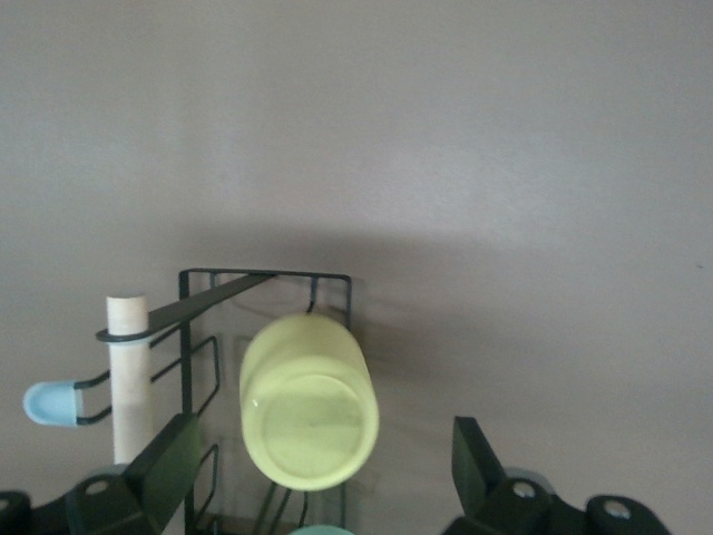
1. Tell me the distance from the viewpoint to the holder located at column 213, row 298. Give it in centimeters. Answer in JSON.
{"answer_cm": 23.4}
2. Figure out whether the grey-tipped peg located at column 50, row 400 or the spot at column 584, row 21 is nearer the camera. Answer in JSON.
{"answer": "grey-tipped peg located at column 50, row 400"}
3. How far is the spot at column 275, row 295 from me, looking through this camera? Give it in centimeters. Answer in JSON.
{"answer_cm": 33.2}
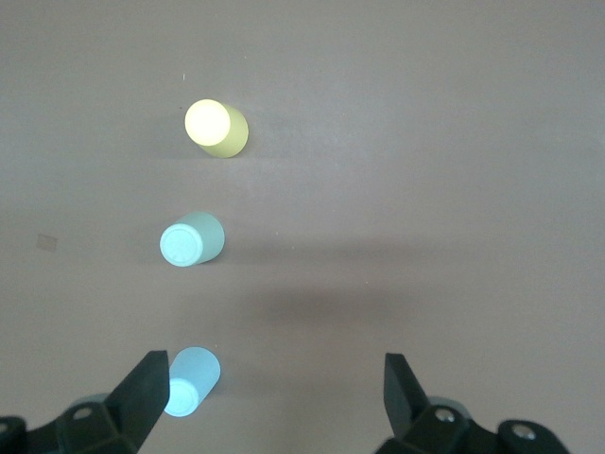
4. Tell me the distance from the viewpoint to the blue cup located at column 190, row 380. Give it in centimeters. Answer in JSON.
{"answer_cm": 50.2}
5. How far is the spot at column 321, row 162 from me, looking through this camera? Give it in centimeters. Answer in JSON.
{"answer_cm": 53.6}
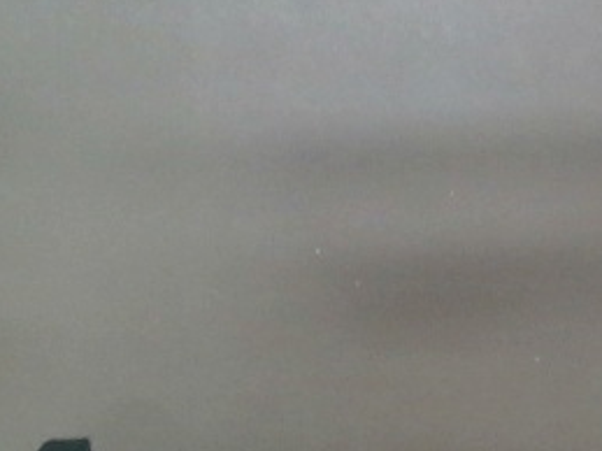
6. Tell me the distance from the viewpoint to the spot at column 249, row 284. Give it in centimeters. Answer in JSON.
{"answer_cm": 58.4}
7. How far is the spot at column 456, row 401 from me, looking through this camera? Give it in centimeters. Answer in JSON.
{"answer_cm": 58.0}
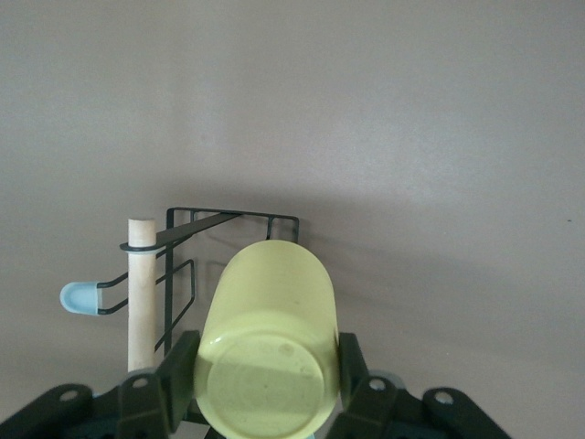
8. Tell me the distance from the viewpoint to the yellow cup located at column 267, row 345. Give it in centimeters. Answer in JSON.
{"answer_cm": 12.9}
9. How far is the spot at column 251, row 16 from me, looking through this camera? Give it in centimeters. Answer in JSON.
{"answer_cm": 32.8}
